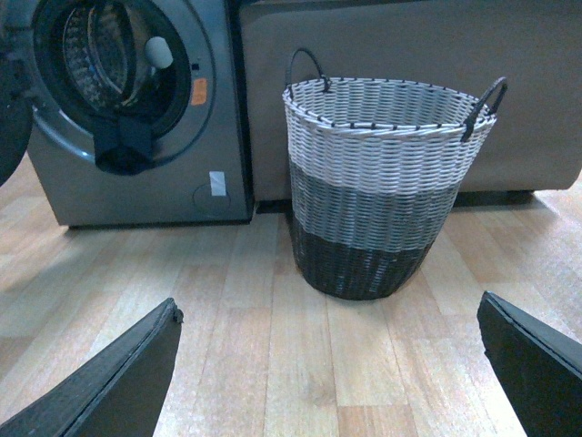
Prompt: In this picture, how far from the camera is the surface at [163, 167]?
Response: 94.0 cm

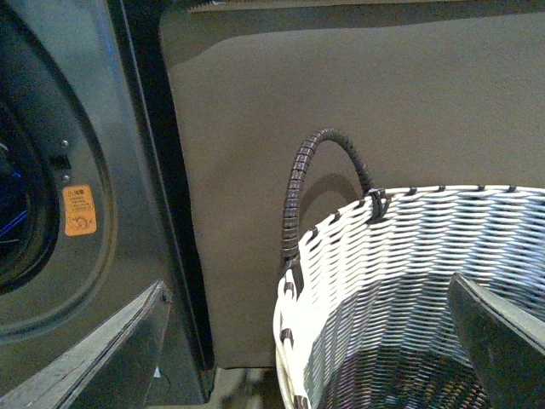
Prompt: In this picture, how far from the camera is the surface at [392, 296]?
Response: 39.9 cm

